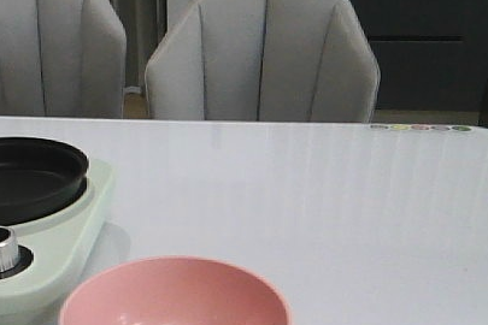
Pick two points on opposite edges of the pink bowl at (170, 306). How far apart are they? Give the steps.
Real span ~ 13.0 cm
Opposite edges: (59, 323), (289, 323)
Span in the image = 289 - 59 = 230 px
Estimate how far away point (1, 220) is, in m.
0.44
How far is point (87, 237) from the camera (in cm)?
44.5
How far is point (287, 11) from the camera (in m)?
1.26
